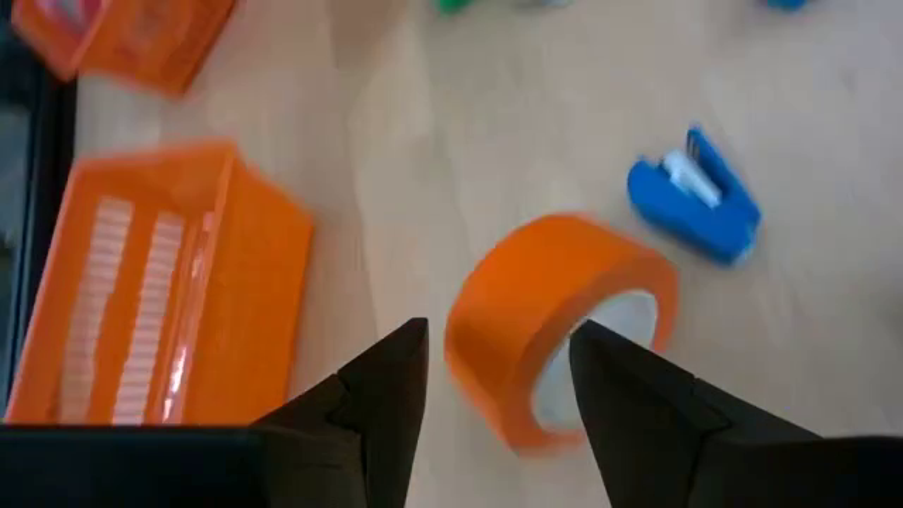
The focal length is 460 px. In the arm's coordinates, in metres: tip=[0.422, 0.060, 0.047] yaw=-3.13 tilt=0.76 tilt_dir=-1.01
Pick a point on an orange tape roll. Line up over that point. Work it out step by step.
Orange tape roll: at (556, 325)
Spot straight below the gripper: (497, 338)
Gap right in the picture ≈ 0.016 m
Gap up in the picture ≈ 0.002 m
Picture right, in the arm's axes = (cos(yaw), sin(yaw)) = (cos(-3.13), sin(-3.13)) = (-1.000, -0.012)
Picture up, in the arm's axes = (-sin(yaw), cos(yaw)) = (0.012, -1.000)
Move = gap right × picture right + gap up × picture up = 0.016 × (-1.000, -0.012) + 0.002 × (0.012, -1.000) = (-0.016, -0.002) m
New position = tip + move = (0.422, 0.060) + (-0.016, -0.002) = (0.406, 0.058) m
Length of the move = √((-0.016)² + (-0.002)²) = 0.016 m
Lined up already (within 0.02 m)? 0.016 < 0.02, so yes
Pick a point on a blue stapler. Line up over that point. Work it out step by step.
Blue stapler: at (693, 212)
Spot straight below the gripper: (497, 338)
Gap right in the picture ≈ 0.047 m
Gap up in the picture ≈ 0.035 m
Picture right, in the arm's axes = (cos(yaw), sin(yaw)) = (cos(-3.13), sin(-3.13)) = (-1.000, -0.012)
Picture up, in the arm's axes = (-sin(yaw), cos(yaw)) = (0.012, -1.000)
Move = gap right × picture right + gap up × picture up = 0.047 × (-1.000, -0.012) + 0.035 × (0.012, -1.000) = (-0.047, -0.036) m
New position = tip + move = (0.422, 0.060) + (-0.047, -0.036) = (0.375, 0.024) m
Length of the move = √((-0.047)² + (-0.036)²) = 0.059 m
Lined up already (within 0.02 m)? 0.059 ≥ 0.02, so no
